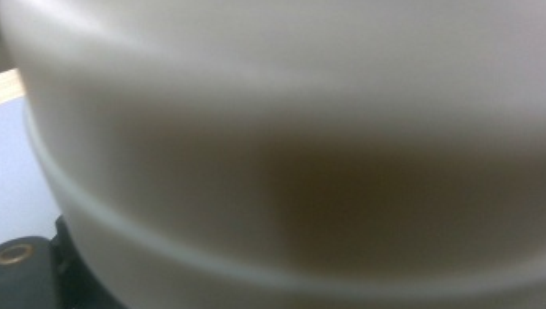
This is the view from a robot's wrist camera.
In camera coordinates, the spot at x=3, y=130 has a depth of 19.6 centimetres.
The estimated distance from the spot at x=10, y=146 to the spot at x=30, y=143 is 1.1 centimetres.
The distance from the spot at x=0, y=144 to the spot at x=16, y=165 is 2.5 centimetres.
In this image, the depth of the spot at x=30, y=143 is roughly 18.8 centimetres.
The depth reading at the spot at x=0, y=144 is 18.6 centimetres.
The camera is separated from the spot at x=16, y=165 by 17.4 centimetres.
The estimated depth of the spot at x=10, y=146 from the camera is 18.6 centimetres.
